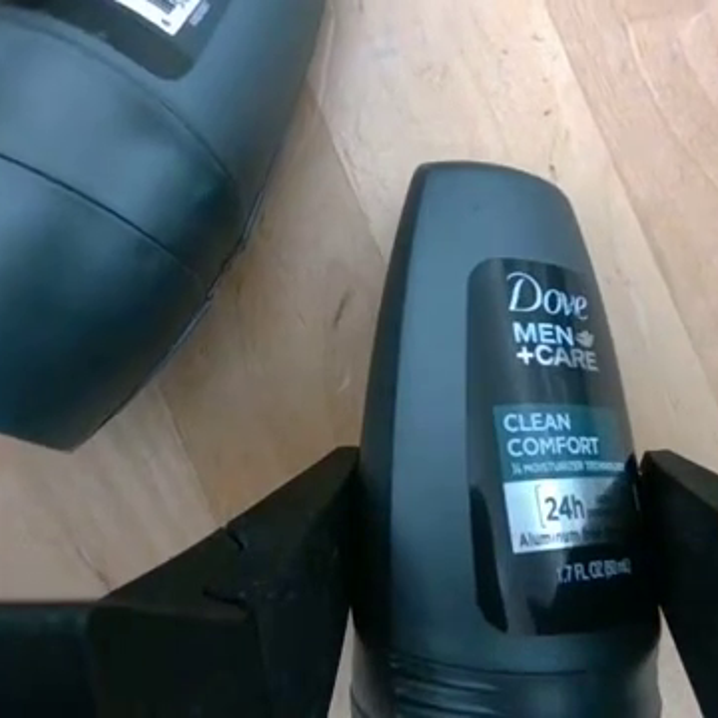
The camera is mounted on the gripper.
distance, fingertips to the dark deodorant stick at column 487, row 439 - 1 in
